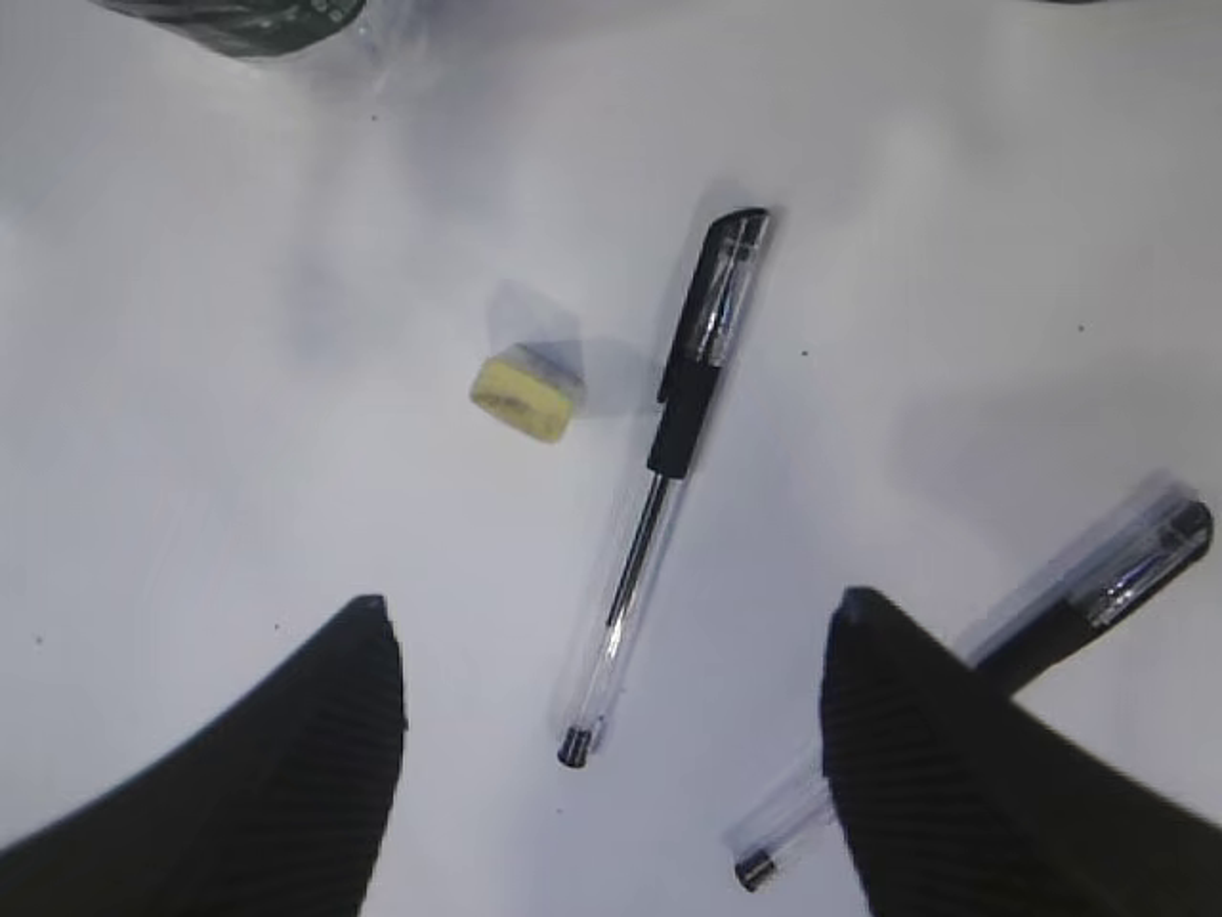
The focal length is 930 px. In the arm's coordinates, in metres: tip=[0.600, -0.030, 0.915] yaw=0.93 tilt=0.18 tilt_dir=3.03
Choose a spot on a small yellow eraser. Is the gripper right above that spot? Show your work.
Small yellow eraser: at (524, 390)
Spot straight below the gripper: (639, 394)
Offset right in the picture: about -0.024 m
Offset up in the picture: about 0.008 m
Picture right, in the arm's axes = (cos(yaw), sin(yaw)) = (cos(0.93), sin(0.93)) = (0.598, 0.802)
Picture up, in the arm's axes = (-sin(yaw), cos(yaw)) = (-0.802, 0.598)
Move = offset right * picture right + offset up * picture up = -0.024 * (0.598, 0.802) + 0.008 * (-0.802, 0.598) = (-0.021, -0.014) m
New position = tip + move = (0.600, -0.030) + (-0.021, -0.014) = (0.579, -0.044) m
Length of the move = sqrt((-0.021)^2 + (-0.014)^2) = 0.025 m
Lined up (within 0.02 m)? 0.025 >= 0.02, so no
